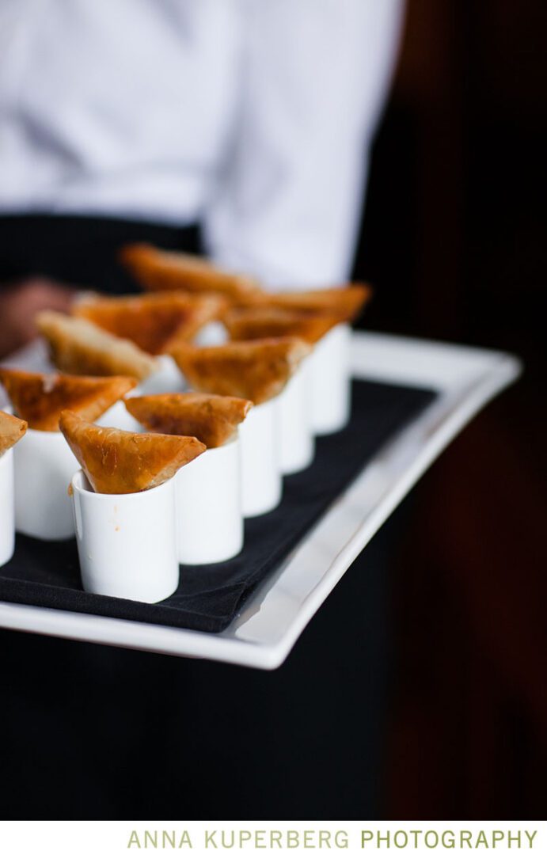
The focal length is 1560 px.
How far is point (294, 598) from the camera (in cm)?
68.1
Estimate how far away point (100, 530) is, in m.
0.676
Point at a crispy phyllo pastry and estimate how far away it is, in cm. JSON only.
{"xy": [152, 317], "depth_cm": 88.5}
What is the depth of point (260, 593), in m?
0.690
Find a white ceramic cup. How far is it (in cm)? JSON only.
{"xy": [127, 541], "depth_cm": 67.4}
